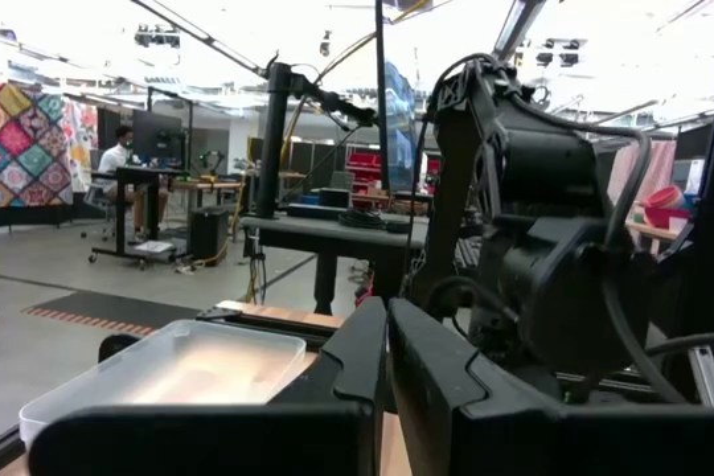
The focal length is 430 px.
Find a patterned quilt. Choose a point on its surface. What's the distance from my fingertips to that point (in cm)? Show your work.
Where the fingertips would meet: at (388, 316), depth ~ 11.0 cm
Patterned quilt: at (11, 118), depth ~ 477.8 cm
Forward = object depth - fingertip depth = 477.8 - 11.0 = 466.8 cm
Right of the fingertips ~ -381.9 cm
Down from the fingertips ~ -141.3 cm
Distance = sqrt(forward**2 + right**2 + down**2) = sqrt(466.8**2 + (-381.9)**2 + (-141.3)**2) = 619.4 cm
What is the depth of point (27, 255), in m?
4.073
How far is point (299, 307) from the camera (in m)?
3.333
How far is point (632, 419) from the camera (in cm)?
3.5
